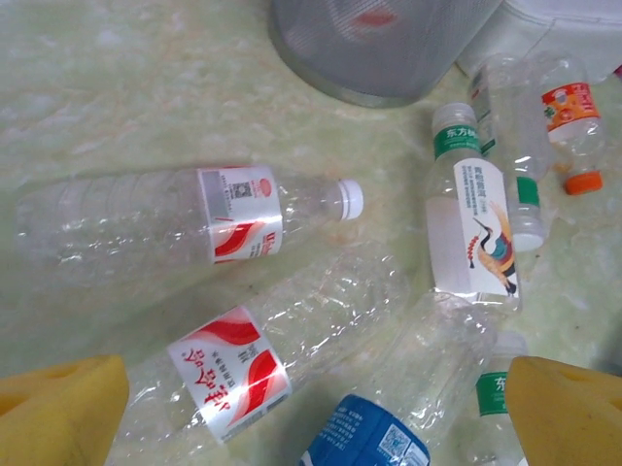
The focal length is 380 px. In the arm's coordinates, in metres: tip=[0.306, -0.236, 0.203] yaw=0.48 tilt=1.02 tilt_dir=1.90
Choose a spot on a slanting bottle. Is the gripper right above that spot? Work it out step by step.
Slanting bottle: at (469, 230)
Where the gripper would land: (258, 395)
Error right in the image ≈ 0.150 m
Error up in the image ≈ 0.121 m
Image right, in the arm's axes = (cos(yaw), sin(yaw)) = (cos(0.48), sin(0.48)) = (0.887, 0.462)
Image up, in the arm's axes = (-sin(yaw), cos(yaw)) = (-0.462, 0.887)
Move = error right * image right + error up * image up = 0.150 * (0.887, 0.462) + 0.121 * (-0.462, 0.887) = (0.077, 0.177) m
Goal = tip + move = (0.306, -0.236) + (0.077, 0.177) = (0.383, -0.059) m
Length of the move = sqrt(0.077^2 + 0.177^2) = 0.193 m
Lined up (within 0.02 m)? 0.193 >= 0.02, so no
